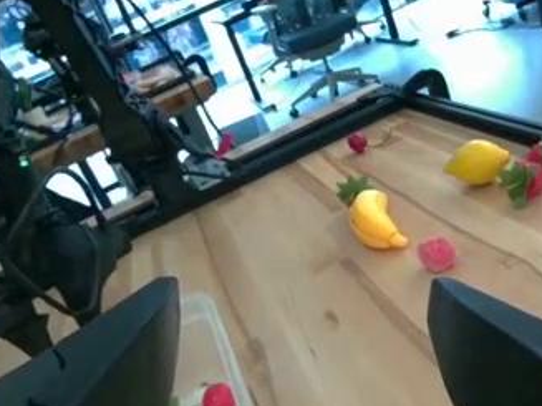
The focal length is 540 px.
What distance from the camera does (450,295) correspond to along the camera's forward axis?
98 mm

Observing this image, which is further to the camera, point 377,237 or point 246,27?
point 246,27

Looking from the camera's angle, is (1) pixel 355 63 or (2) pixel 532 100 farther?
(1) pixel 355 63

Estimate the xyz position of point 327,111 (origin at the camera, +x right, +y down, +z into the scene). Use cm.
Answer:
(9.2, -14.8, 87.7)

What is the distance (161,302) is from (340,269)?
1.383 feet

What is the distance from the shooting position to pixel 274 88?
3695 mm

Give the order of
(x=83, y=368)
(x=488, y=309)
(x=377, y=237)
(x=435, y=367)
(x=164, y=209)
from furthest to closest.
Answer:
(x=164, y=209), (x=377, y=237), (x=435, y=367), (x=488, y=309), (x=83, y=368)

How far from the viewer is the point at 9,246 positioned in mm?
420

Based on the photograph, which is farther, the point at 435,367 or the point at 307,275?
the point at 307,275

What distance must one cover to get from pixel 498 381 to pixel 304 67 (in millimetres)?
3931

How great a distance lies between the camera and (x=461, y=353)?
0.306 ft

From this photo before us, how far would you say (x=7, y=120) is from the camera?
0.433 m

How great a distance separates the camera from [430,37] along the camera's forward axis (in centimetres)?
411.5

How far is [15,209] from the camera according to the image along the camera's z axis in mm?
439

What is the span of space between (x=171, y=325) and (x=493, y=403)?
0.054 metres

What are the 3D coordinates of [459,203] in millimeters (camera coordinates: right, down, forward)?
(183, 0, 520)

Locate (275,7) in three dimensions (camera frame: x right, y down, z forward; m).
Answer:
(0.032, -1.230, 3.402)

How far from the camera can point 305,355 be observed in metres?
0.415

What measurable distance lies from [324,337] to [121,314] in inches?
14.10

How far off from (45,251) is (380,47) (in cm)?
385.6

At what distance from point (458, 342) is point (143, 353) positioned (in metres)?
0.054

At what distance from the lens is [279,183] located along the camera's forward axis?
2.465ft

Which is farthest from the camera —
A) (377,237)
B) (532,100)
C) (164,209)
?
(532,100)
